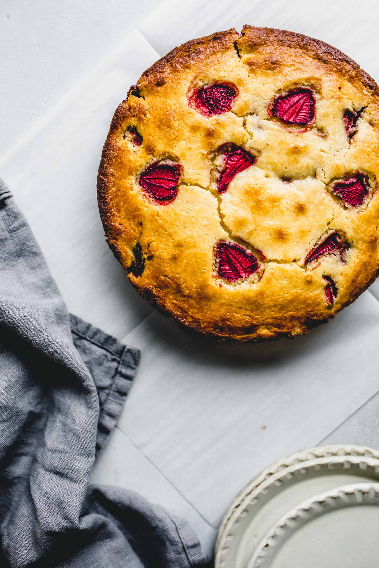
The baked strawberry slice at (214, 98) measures 2 centimetres across.
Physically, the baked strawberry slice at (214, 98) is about 4 centimetres in length.
